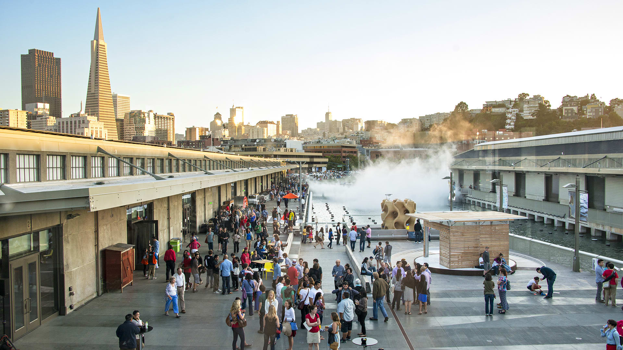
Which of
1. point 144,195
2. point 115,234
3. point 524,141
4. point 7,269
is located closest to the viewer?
point 7,269

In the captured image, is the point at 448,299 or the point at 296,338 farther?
the point at 448,299

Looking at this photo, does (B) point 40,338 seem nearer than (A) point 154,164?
Yes

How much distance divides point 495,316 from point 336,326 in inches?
201

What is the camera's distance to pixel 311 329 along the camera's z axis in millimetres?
8773

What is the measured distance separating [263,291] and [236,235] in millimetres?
8636

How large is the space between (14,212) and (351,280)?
815 centimetres

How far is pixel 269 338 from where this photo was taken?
29.8 ft

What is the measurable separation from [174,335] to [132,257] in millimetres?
5452

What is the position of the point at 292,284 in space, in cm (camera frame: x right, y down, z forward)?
(-56, 327, 1249)

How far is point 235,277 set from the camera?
542 inches

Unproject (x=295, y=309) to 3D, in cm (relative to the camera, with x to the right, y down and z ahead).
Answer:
(-46, 382, 1195)

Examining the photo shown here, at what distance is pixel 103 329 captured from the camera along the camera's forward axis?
10.0 metres

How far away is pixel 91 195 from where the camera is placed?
345 inches

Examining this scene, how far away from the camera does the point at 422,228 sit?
78.2ft

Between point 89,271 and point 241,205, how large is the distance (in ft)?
74.5

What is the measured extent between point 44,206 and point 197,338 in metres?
4.32

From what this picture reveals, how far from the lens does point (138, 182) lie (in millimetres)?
11516

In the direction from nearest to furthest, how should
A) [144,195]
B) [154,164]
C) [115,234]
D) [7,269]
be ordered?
[7,269]
[144,195]
[115,234]
[154,164]

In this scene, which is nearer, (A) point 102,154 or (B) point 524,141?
(A) point 102,154

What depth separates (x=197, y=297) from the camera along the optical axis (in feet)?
42.7

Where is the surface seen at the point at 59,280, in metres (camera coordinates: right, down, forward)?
(-6.54, 2.74, 10.88)

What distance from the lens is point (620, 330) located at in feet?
27.0
